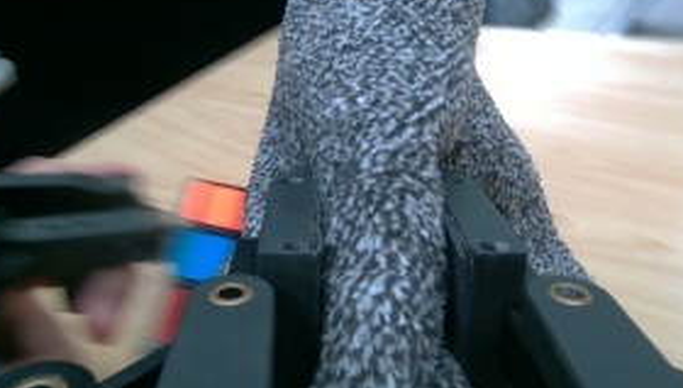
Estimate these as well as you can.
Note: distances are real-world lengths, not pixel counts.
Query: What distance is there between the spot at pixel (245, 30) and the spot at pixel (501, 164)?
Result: 48.0 in
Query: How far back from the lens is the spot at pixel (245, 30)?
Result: 49.2 in
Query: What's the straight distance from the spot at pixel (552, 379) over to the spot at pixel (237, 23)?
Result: 49.9 in
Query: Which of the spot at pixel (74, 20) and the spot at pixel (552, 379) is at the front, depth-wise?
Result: The spot at pixel (552, 379)
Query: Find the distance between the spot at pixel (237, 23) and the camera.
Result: 48.3 in
